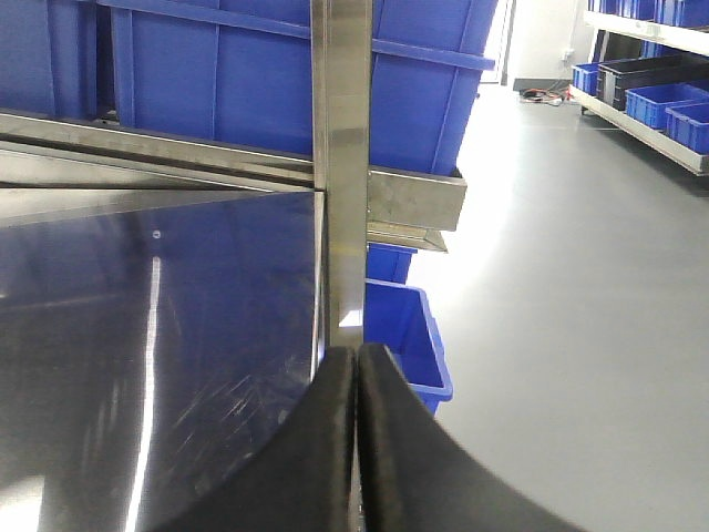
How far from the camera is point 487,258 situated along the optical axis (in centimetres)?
220.0

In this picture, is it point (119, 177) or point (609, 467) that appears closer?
point (119, 177)

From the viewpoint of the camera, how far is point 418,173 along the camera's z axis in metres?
0.712

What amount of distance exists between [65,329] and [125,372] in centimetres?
7.4

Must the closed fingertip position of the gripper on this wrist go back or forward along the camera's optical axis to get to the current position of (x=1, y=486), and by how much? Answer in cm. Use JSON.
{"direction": "forward", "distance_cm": 15.0}

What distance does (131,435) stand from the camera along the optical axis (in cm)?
30.2

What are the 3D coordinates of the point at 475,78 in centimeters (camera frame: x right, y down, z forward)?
(15.2, -21.1, 68.2)

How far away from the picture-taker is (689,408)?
1.449m

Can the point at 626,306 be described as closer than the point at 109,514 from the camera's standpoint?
No

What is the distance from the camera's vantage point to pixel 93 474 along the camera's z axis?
0.912 feet

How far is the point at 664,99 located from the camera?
3409 mm

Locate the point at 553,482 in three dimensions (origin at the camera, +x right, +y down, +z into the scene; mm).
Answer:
(444, 523, 1229)

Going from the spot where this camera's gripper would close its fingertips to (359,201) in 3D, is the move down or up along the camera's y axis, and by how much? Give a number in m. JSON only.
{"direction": "up", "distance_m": 0.085}

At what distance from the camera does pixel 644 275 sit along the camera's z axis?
6.897 feet

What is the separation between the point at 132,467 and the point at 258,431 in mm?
65

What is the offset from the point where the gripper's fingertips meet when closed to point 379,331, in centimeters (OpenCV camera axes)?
(6.0, 16.6, 115.3)

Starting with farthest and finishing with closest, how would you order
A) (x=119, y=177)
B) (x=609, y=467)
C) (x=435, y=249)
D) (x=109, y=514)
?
1. (x=609, y=467)
2. (x=435, y=249)
3. (x=119, y=177)
4. (x=109, y=514)

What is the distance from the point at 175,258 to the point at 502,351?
1.348 m

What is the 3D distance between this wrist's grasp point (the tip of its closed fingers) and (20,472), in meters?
0.244

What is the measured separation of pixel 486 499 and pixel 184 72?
0.697 meters

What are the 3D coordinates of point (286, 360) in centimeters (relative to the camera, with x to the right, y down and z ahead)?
(-4.4, 7.5, 36.2)

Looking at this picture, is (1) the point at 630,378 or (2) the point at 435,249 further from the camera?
(1) the point at 630,378

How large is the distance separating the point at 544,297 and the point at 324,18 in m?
1.604

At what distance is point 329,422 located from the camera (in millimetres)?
84

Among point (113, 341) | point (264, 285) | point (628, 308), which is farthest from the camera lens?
point (628, 308)

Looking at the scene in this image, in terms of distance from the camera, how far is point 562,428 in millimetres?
1376

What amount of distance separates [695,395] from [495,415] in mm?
568
